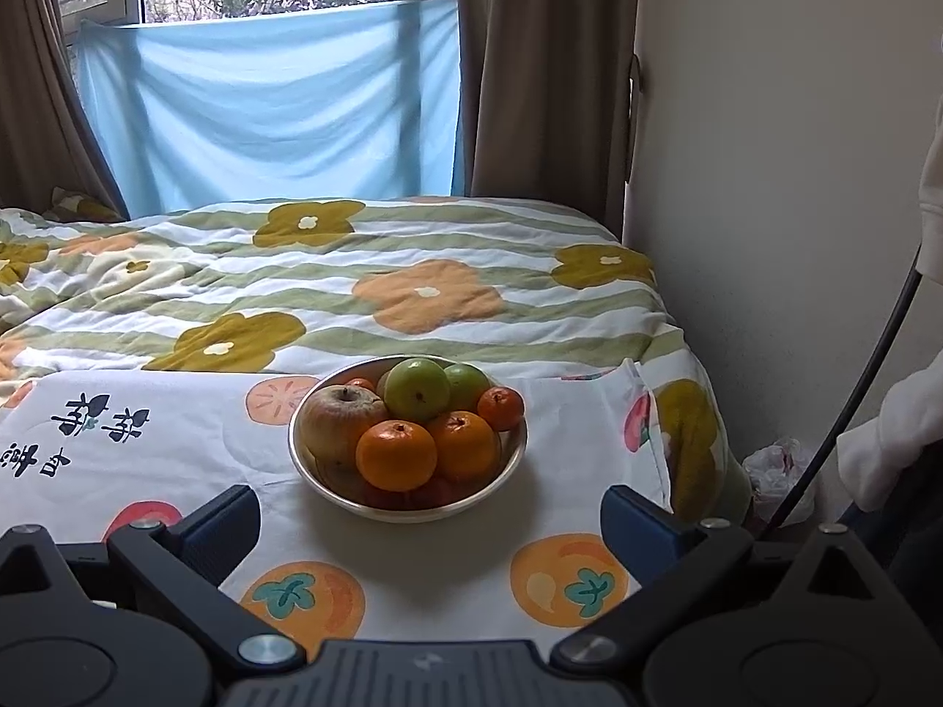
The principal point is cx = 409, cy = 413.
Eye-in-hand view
Input: What is the position of the brownish apple in inches, measured from the camera along the axes x right, y down, z forward?
Output: (-2.5, 1.8, 16.4)
Input: Express the location of the small tangerine relative to the camera as a 3D vector in inches, with the axes being x right, y down, z forward.
Output: (2.5, 1.5, 17.6)
